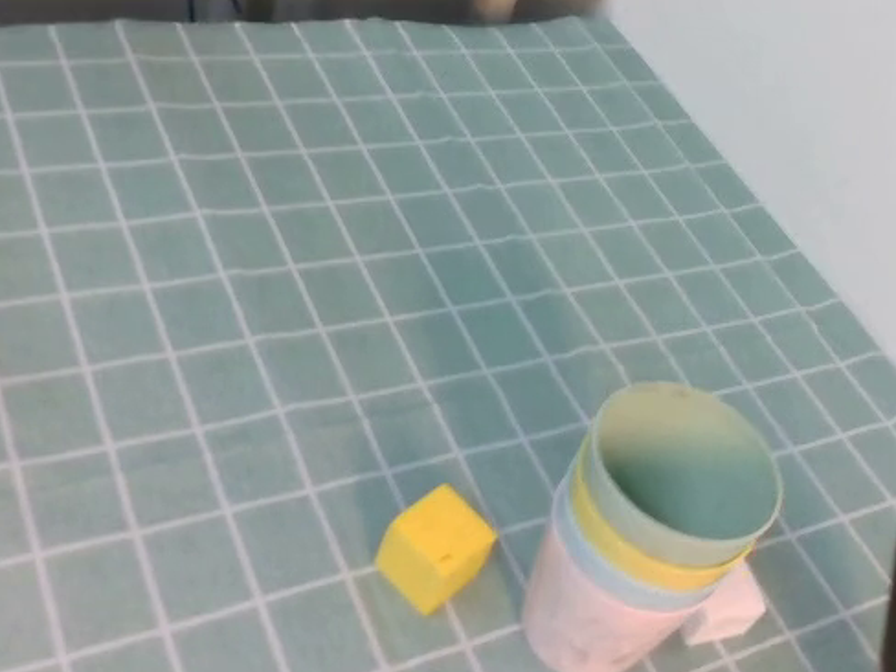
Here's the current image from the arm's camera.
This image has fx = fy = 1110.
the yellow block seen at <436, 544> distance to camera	471 millimetres
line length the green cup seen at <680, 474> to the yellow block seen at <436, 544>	107 millimetres
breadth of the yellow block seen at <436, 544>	46 millimetres
